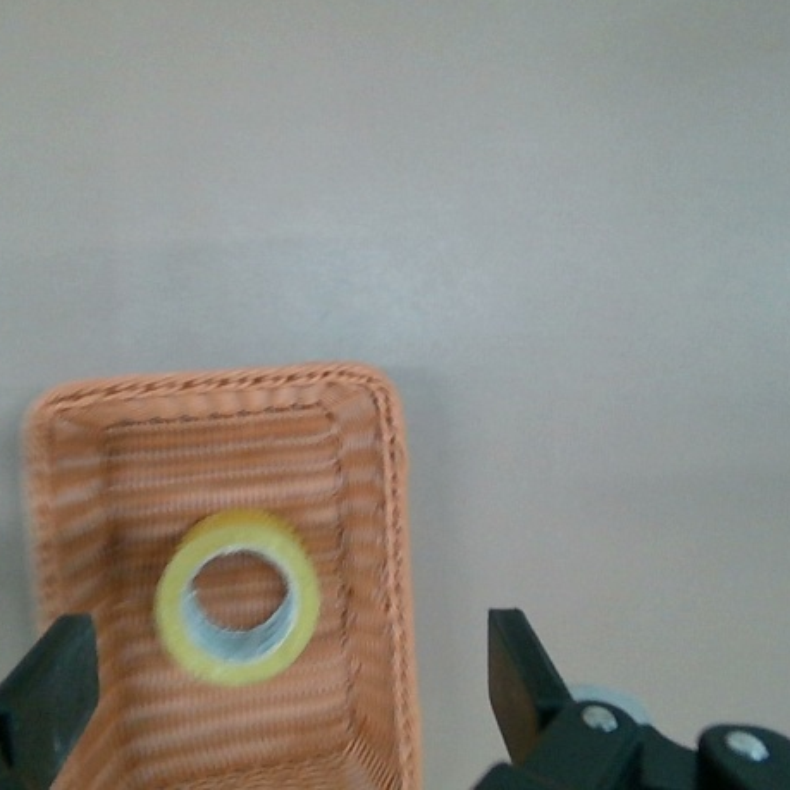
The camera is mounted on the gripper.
If we only count the gripper's forward direction, how far is the tape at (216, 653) from the fingertips in centimetres?
Answer:
around 28.6 cm
teleop check: sideways distance from claw to the tape in centimetres?
Answer:
left: 7.1 cm
How far does the TCP still need to travel forward to reach the level of the basket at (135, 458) in centimetres?
Answer:
around 31.7 cm
what sideways move puts the gripper in line with the basket in centimetres?
Answer:
left: 13.2 cm
Figure out if the end effector must move up or down in its own image frame to point at the tape.
Answer:
down
